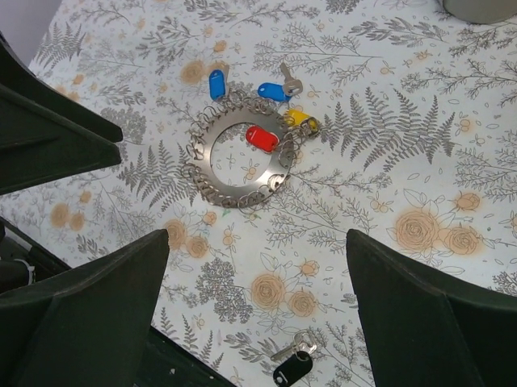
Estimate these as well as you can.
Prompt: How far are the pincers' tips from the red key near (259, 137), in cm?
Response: Approximately 26.6 centimeters.

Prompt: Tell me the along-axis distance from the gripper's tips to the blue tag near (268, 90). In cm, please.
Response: About 28.9 centimeters.

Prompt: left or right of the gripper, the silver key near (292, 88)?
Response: Right, I think.

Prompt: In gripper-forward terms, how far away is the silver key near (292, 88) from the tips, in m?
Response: Roughly 0.283 meters ahead of the tips.

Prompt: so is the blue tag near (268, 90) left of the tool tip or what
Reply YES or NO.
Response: NO

